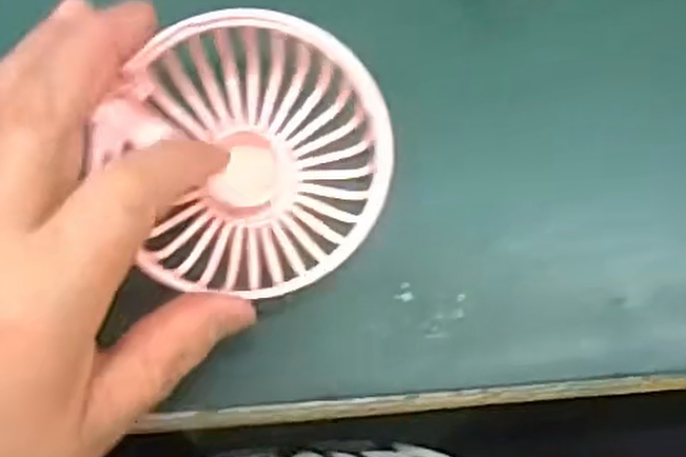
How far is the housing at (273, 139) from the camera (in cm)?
26.7
